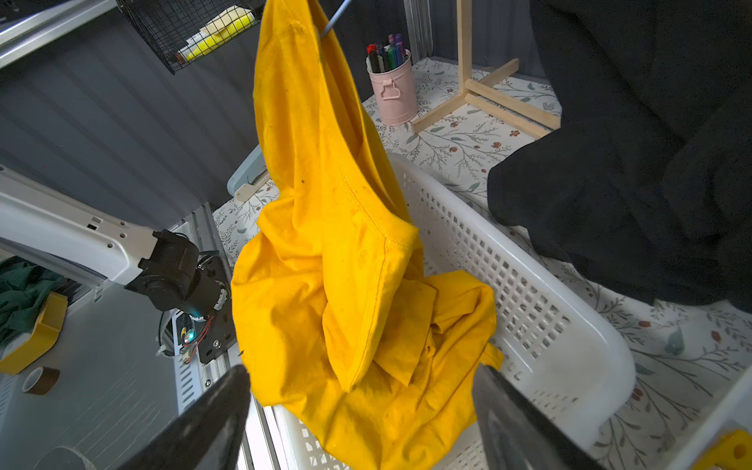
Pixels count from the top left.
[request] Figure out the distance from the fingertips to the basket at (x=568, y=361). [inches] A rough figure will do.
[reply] 9 in.
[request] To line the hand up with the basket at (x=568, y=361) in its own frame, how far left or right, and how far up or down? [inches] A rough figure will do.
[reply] 7 in right, then 4 in down.
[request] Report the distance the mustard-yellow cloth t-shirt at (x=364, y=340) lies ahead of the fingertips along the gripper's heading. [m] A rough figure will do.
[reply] 0.08 m.
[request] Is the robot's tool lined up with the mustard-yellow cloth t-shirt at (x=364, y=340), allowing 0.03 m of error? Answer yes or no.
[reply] No.
